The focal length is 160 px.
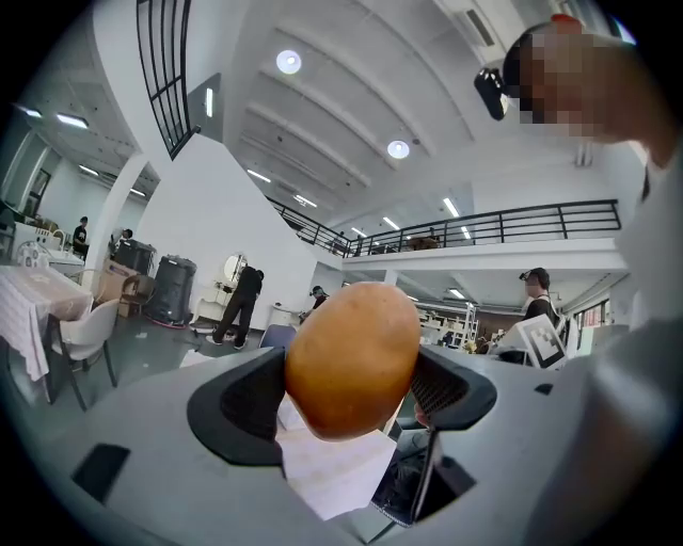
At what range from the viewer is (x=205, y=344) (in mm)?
1714

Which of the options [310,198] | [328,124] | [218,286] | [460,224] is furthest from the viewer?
[310,198]

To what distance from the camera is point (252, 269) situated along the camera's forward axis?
2.44 metres

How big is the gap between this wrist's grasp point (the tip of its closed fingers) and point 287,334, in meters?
1.50

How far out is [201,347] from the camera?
1.61m

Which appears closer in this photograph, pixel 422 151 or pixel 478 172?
pixel 478 172

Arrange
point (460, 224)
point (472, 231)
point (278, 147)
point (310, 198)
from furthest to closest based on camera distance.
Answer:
point (310, 198) > point (278, 147) > point (460, 224) > point (472, 231)

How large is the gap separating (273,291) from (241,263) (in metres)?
0.85

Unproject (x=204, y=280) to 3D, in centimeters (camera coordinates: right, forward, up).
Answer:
(-247.7, 232.4, -18.2)

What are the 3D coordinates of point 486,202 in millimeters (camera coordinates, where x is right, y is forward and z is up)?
(3142, 2721, 1527)

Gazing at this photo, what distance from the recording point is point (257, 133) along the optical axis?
409.7 cm

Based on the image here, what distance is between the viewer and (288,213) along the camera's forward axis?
5163 millimetres

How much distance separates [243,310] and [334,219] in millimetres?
6564

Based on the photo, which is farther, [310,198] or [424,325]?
[310,198]

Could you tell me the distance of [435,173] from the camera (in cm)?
397.5

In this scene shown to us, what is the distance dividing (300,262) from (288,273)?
0.37m

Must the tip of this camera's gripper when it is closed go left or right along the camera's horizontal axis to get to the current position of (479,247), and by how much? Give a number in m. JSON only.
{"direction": "right", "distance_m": 2.557}

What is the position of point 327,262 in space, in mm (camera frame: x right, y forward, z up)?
(-592, 5516, 274)

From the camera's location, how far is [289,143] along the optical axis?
178.11 inches

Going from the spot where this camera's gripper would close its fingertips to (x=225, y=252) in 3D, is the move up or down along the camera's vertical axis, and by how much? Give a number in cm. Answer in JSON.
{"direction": "up", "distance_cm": 39.8}

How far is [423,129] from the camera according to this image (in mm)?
3233

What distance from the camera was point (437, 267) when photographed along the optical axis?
317.4 cm

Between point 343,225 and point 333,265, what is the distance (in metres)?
2.97

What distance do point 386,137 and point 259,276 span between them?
5106 millimetres

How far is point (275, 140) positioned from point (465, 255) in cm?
654.7

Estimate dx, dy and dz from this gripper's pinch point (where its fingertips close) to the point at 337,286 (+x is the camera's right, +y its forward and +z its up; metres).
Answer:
(-0.271, 6.367, -0.579)

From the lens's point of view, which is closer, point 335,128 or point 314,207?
point 335,128
